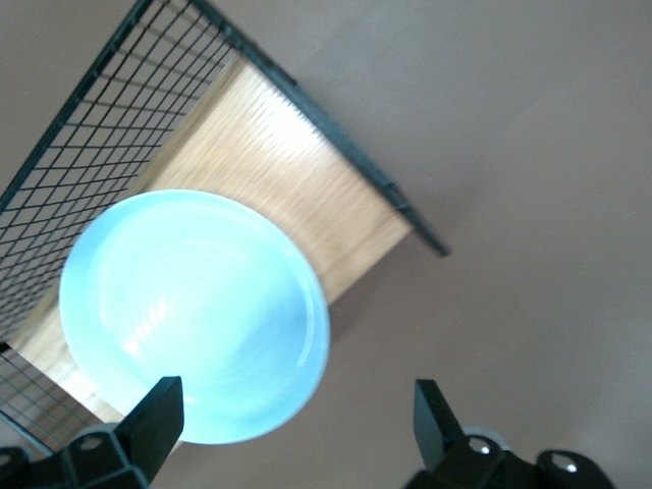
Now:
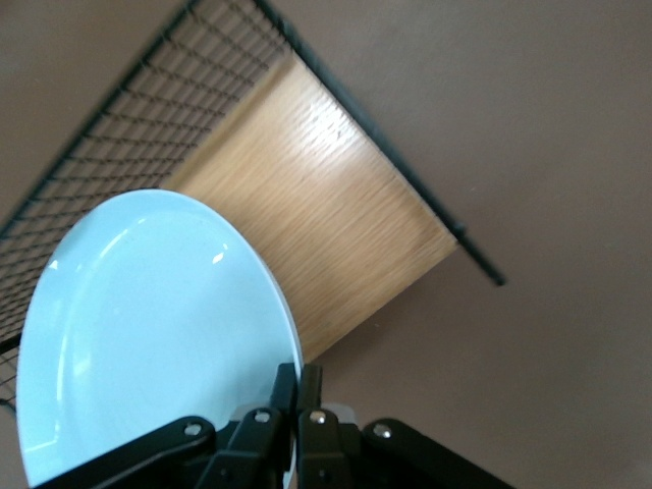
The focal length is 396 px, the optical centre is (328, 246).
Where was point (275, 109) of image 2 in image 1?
[233, 106]
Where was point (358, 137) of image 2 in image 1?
[312, 130]
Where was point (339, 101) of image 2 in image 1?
[290, 98]
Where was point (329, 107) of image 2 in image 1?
[283, 103]
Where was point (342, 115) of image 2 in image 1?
[296, 110]
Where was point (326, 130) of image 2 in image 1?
[282, 124]
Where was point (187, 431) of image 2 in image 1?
on the gripper
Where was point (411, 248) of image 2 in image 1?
[370, 230]
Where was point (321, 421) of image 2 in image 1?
on the gripper
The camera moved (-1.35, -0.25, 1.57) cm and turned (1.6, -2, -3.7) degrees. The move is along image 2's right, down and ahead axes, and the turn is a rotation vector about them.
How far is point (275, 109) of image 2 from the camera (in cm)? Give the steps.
In image 1: (233, 106)
Lens distortion: small
Without the rotation = (233, 106) rotated by (-1.6, 2, 3.7) degrees = (257, 114)
Shift in x = 257 - 275 = -18 px
Pixels from centre = 257 - 328 = -71 px
Depth = (focal length * move right - pixels from centre * move ahead) / shift = (396 * (-1.35) - (-71) * 1.57) / (-18) = (-534.6 - (-111.47)) / (-18) = -423.13 / (-18) = 23.5 cm
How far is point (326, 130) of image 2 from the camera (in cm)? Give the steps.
In image 1: (282, 124)
Lens distortion: small
Without the rotation = (282, 124) rotated by (-1.6, 2, 3.7) degrees = (304, 134)
Shift in x = 304 - 326 = -22 px
Pixels from centre = 304 - 328 = -24 px
Depth = (focal length * move right - pixels from centre * move ahead) / shift = (396 * (-1.35) - (-24) * 1.57) / (-22) = (-534.6 - (-37.68)) / (-22) = -496.92 / (-22) = 22.6 cm
